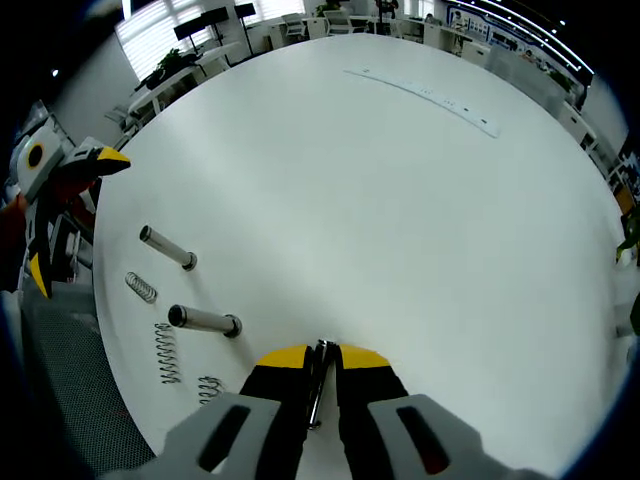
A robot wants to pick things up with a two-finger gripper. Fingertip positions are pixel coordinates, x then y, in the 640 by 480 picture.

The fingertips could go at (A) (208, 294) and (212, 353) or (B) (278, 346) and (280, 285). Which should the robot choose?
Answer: A

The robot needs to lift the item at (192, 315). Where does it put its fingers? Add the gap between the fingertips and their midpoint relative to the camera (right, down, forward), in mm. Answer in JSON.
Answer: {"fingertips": [[207, 349], [212, 296]], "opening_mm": 34, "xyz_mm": [-70, 46, 110]}

